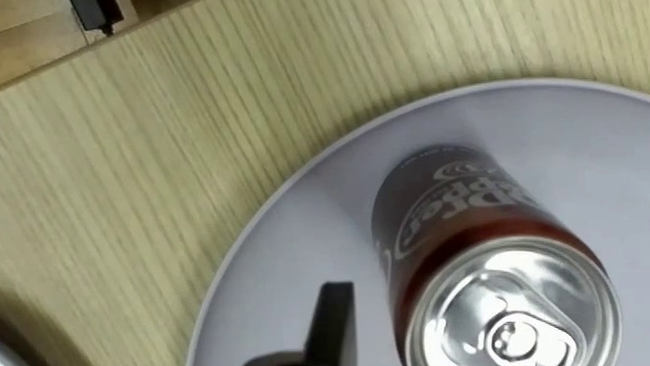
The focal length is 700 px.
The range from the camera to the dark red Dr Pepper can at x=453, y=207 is 7.3 inches.
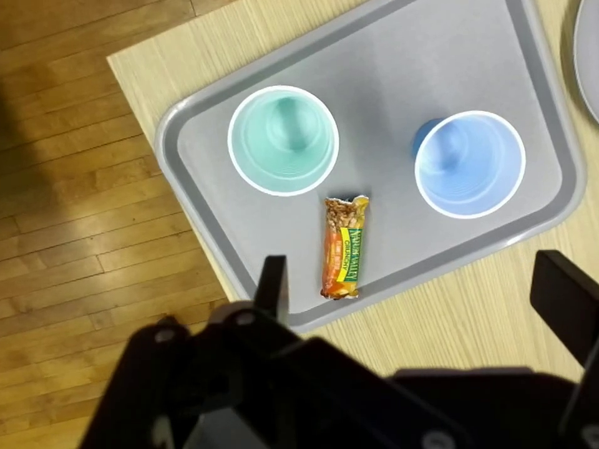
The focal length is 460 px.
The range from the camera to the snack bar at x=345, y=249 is 20.0 inches.
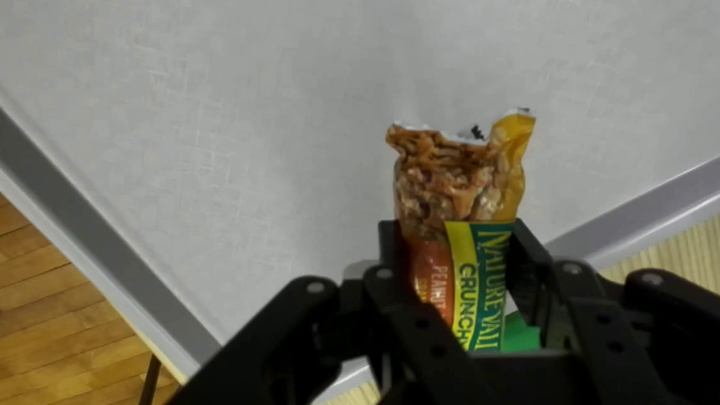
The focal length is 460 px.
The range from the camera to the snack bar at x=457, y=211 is 5.7 inches.
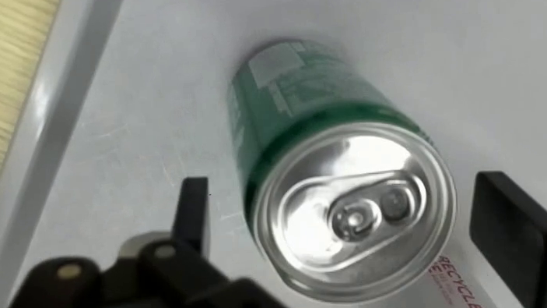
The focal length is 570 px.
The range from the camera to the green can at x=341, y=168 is 5.7 inches.
